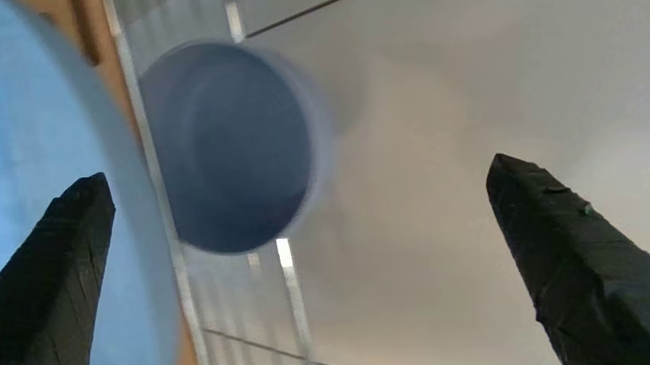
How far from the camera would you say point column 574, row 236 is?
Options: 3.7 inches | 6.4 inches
3.7 inches
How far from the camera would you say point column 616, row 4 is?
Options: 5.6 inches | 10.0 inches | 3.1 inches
10.0 inches
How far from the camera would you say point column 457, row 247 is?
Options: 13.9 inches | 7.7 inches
13.9 inches
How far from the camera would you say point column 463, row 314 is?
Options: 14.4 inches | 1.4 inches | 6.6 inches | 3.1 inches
14.4 inches
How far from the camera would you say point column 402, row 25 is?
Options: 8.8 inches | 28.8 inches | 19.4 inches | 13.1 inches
13.1 inches
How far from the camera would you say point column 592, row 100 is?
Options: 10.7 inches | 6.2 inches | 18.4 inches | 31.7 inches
10.7 inches
